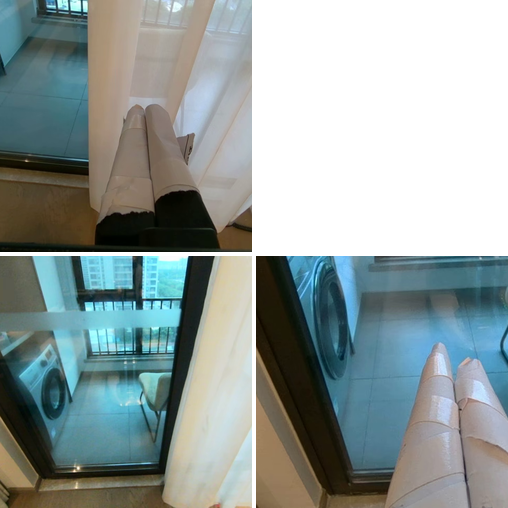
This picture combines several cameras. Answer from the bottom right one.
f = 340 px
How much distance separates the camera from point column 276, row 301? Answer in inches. roughly 31.5 inches
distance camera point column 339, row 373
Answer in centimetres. roughly 100.6 centimetres
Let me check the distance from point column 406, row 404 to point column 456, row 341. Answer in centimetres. roughly 28.3 centimetres
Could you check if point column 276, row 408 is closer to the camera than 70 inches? yes
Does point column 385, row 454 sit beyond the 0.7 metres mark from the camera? yes
